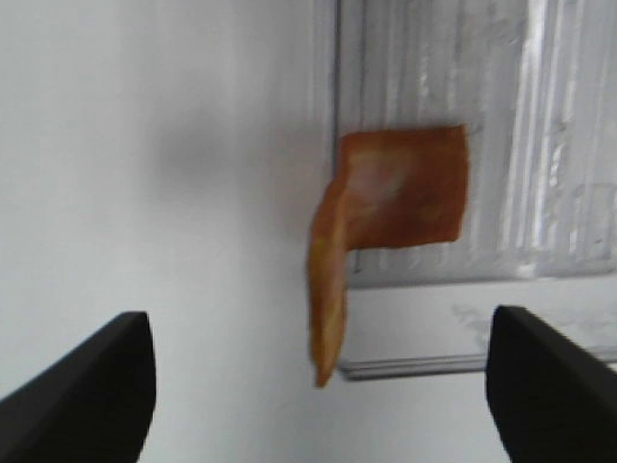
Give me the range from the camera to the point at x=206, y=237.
211mm
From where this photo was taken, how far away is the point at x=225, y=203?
208mm
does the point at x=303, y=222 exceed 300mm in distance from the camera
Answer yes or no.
no
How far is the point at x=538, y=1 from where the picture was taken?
196mm
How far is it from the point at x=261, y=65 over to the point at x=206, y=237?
65mm
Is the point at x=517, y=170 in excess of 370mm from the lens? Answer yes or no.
no
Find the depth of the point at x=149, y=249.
211mm
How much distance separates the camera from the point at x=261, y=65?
195mm
